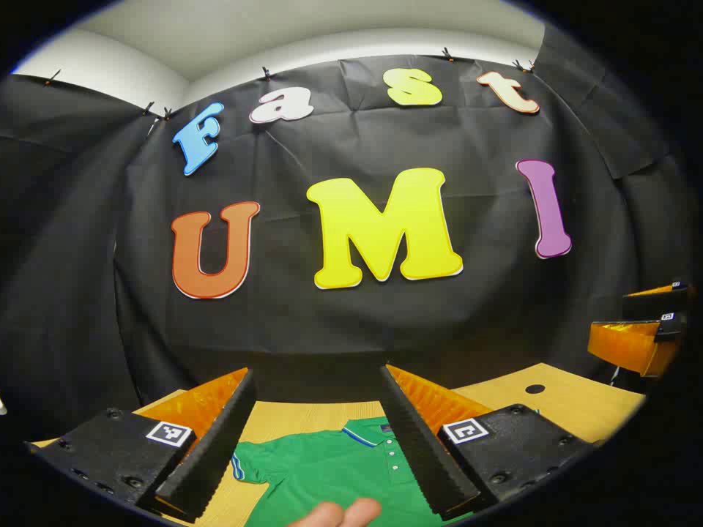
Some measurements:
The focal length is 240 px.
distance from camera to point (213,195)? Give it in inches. I'd say 22.1in.
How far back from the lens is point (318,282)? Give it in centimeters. About 51.3cm from the camera.
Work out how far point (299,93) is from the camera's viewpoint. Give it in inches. Roughly 21.0in.
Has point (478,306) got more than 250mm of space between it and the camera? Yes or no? yes
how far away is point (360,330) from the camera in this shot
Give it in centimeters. Approximately 50.0cm.
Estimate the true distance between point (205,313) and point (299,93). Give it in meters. Looks like 0.792m.
